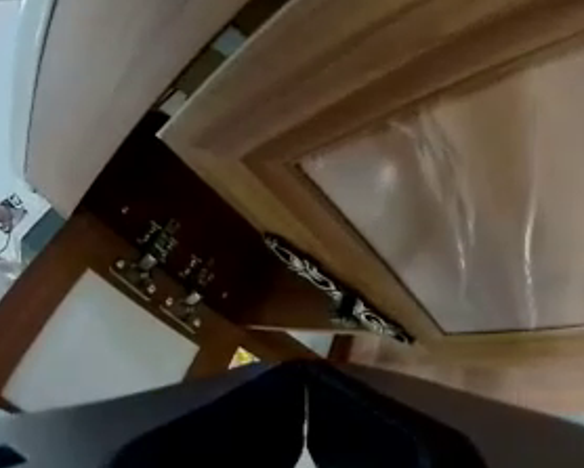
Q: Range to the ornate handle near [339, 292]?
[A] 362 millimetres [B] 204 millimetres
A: B
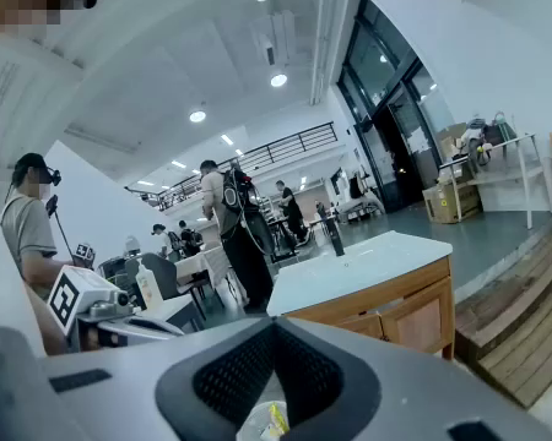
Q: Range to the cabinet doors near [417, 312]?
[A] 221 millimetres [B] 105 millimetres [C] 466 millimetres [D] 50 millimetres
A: C
